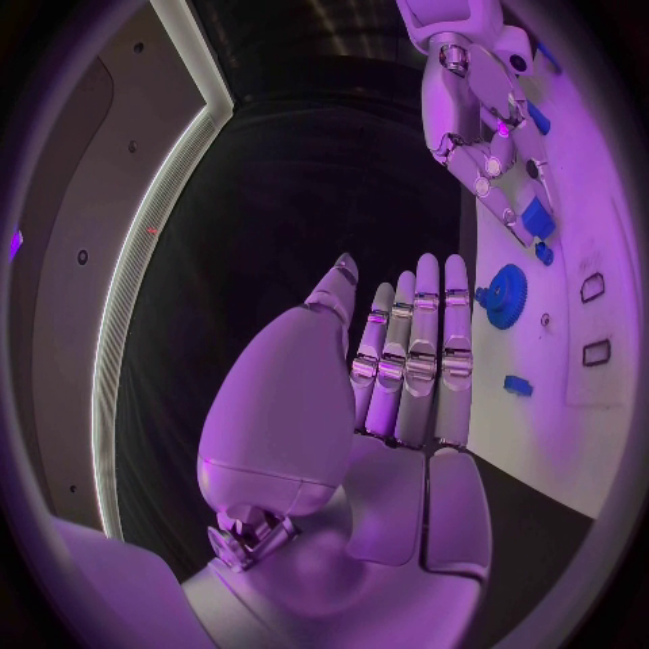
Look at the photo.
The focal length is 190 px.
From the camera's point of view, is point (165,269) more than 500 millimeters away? Yep.
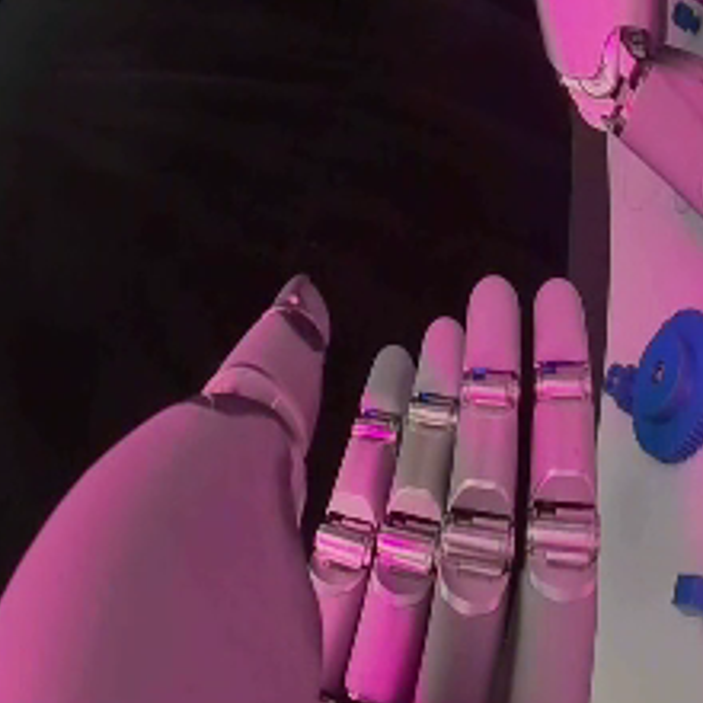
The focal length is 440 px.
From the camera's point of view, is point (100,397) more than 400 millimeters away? Yep.
